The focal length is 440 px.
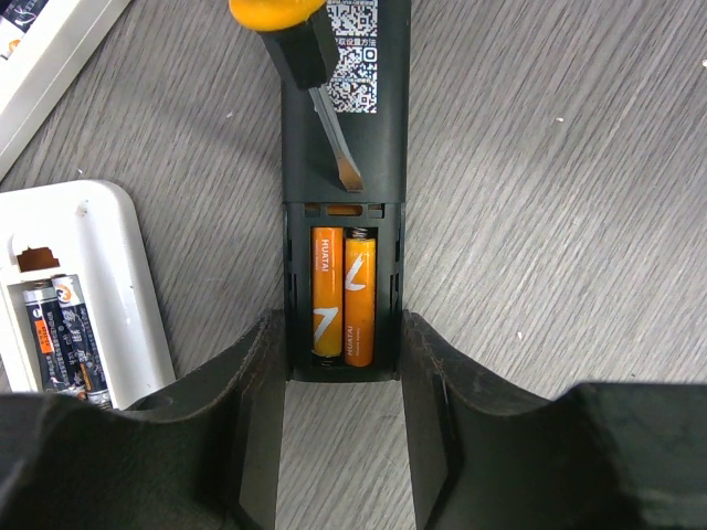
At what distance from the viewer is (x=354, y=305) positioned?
0.455ft

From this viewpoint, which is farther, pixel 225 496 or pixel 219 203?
pixel 219 203

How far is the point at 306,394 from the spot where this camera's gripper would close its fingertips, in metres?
0.033

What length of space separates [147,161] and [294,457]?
11.7cm

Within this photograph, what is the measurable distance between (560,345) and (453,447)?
0.110 m

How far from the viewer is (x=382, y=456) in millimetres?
163

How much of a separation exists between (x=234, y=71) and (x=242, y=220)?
4.9cm

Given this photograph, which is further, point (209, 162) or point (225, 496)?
point (209, 162)

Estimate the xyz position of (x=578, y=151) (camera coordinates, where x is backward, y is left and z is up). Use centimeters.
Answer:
(-14.9, -7.7, 4.0)

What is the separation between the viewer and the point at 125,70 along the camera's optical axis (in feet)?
0.457

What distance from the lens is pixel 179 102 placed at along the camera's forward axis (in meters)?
0.141

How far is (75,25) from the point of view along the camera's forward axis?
123 millimetres

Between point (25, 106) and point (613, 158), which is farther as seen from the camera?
point (613, 158)

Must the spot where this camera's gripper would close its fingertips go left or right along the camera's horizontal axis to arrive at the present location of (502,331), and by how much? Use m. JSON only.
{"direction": "right", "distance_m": 0.057}

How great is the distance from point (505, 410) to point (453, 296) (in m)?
0.092

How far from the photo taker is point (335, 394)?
6.23 inches

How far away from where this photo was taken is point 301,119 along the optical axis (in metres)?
0.131

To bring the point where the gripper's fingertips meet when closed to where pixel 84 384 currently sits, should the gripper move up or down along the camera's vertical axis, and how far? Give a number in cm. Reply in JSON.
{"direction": "down", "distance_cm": 1.9}

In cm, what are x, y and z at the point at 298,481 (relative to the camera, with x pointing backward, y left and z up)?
(-16.3, 2.1, -8.1)

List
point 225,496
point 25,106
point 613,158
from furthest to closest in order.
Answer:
1. point 613,158
2. point 25,106
3. point 225,496

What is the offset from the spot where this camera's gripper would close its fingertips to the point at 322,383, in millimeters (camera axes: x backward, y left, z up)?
(-8, 8, -24)

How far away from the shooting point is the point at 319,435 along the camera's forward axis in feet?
0.526

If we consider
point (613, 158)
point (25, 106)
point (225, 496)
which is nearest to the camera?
point (225, 496)

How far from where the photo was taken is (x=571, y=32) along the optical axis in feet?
0.470

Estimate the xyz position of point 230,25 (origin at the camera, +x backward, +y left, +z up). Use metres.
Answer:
(-0.139, 0.040, 0.078)

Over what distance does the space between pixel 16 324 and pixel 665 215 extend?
21.8 centimetres

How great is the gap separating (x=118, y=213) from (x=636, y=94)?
0.572 feet
